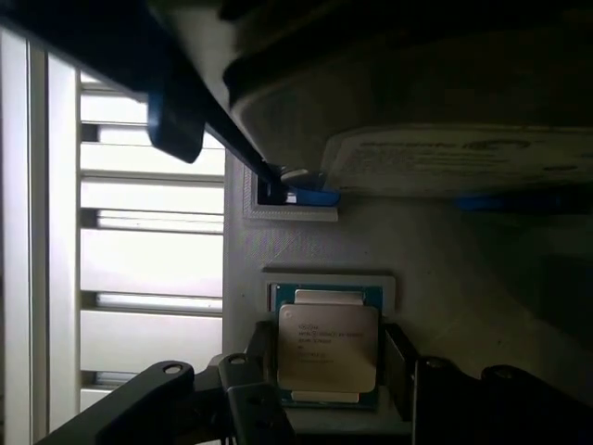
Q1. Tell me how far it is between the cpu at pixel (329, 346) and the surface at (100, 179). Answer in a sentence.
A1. A string stretched from the cpu at pixel (329, 346) to the surface at (100, 179) would measure 13.0 cm.

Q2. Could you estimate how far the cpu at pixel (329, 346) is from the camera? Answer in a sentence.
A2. From the lens, the cpu at pixel (329, 346) is about 15.1 cm away.

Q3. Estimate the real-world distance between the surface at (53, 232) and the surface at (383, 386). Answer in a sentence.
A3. The 3D distance between the surface at (53, 232) and the surface at (383, 386) comes to 16.8 cm.

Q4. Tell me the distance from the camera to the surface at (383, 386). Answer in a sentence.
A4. From the lens, the surface at (383, 386) is about 15.5 cm away.

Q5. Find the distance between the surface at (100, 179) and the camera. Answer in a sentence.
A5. The surface at (100, 179) lies at roughly 17.1 cm from the camera.

